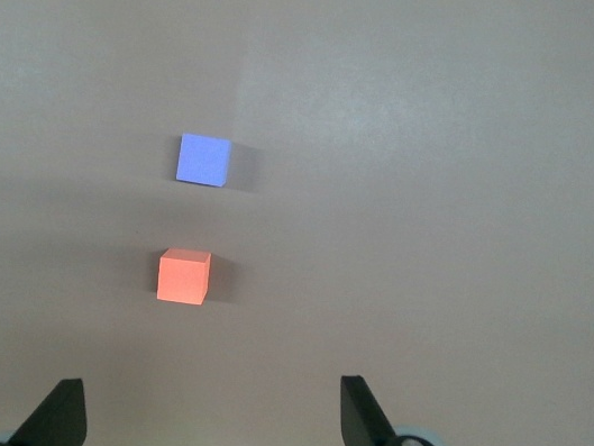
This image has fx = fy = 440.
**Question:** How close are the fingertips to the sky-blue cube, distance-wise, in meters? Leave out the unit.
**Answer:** 0.424

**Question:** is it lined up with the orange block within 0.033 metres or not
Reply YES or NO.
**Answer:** NO

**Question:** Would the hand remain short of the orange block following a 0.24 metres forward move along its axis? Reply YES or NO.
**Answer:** YES

